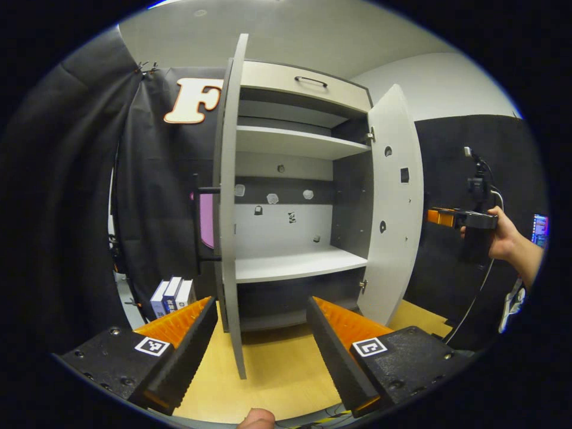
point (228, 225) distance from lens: 20.2cm
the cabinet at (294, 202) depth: 77.6cm
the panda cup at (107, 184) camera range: not in view
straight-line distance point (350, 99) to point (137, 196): 91.5cm
